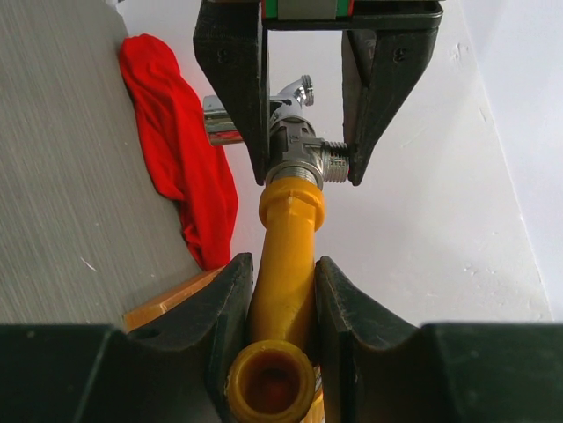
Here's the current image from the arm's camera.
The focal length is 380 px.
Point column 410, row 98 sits 68.7 cm from the camera.
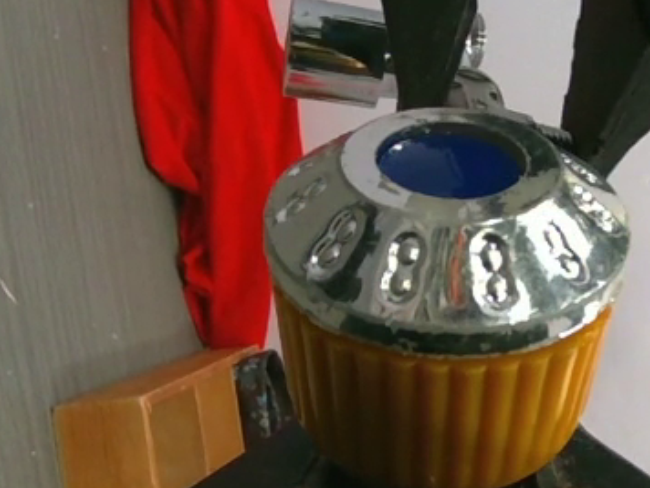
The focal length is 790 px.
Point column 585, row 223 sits 7.5 cm from the camera.
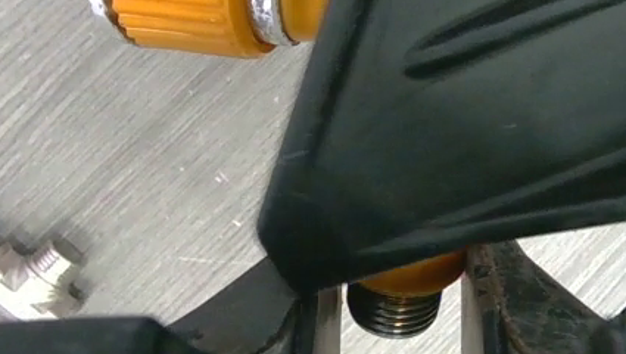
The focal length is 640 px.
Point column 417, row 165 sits 7.5 cm from the camera.
